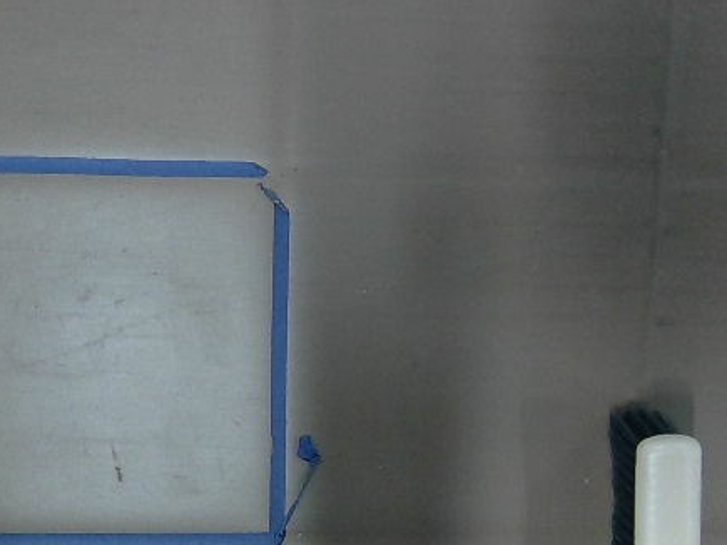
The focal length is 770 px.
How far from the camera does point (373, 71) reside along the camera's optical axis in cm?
48.0

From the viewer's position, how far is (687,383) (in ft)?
1.701

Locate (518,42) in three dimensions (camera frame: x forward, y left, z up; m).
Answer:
(0.486, -0.095, 0.141)

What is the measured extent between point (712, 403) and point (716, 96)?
19.9 cm

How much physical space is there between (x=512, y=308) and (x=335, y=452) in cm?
14.8

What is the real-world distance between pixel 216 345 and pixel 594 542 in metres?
0.286

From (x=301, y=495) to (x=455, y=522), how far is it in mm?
104

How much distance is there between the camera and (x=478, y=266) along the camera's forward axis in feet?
1.634

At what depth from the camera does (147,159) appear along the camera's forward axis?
47.4 centimetres

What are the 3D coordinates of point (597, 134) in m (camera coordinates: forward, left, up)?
(0.496, -0.146, 0.086)

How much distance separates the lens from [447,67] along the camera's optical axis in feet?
1.587

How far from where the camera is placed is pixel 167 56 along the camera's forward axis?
468mm

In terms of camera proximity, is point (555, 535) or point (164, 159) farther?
point (555, 535)

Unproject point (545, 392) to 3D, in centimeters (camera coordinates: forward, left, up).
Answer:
(51.1, -11.9, -7.8)

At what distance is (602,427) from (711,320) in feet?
0.325

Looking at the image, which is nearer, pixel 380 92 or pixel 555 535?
pixel 380 92

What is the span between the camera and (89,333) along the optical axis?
18.95 inches

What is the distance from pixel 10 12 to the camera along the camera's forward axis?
458 millimetres

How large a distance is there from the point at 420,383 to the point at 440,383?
13 millimetres

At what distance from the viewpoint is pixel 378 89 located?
18.96 inches

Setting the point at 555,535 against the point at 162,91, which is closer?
the point at 162,91
